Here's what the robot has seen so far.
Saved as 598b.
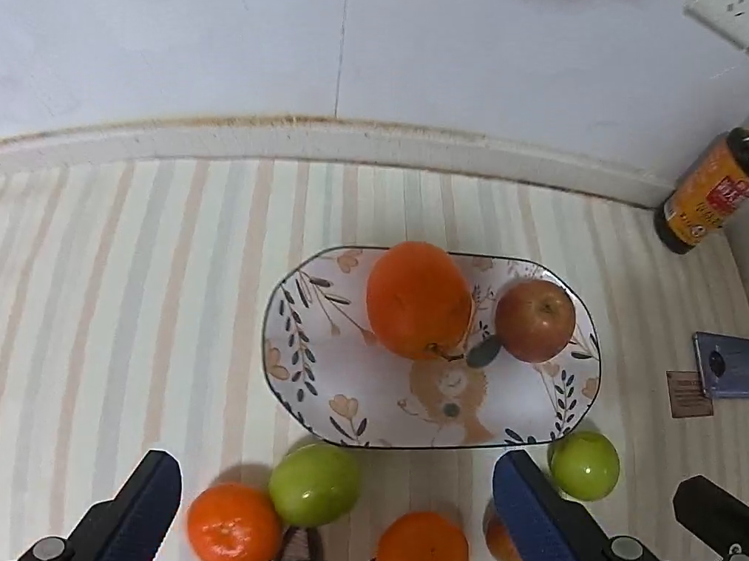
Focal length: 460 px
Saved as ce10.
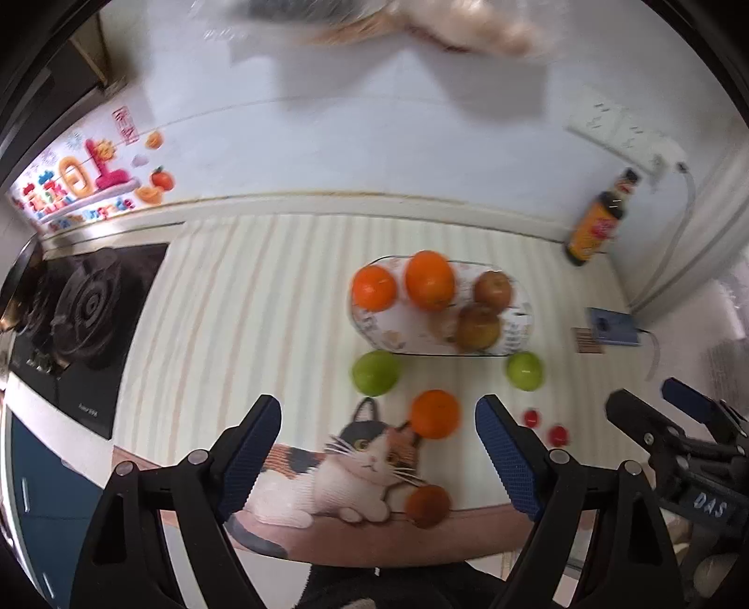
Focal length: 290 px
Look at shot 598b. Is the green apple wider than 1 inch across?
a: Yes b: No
a
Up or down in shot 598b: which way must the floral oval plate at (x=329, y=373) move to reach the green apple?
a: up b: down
b
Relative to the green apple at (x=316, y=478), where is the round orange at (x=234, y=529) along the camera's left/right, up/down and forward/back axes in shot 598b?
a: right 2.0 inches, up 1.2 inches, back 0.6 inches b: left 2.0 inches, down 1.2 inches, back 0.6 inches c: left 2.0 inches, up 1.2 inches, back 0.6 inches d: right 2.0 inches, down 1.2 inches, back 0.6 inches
b
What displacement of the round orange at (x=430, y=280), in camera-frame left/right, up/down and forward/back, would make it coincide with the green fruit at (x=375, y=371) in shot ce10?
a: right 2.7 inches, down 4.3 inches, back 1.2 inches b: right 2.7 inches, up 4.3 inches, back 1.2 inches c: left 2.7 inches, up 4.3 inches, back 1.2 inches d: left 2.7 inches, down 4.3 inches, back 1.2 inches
d
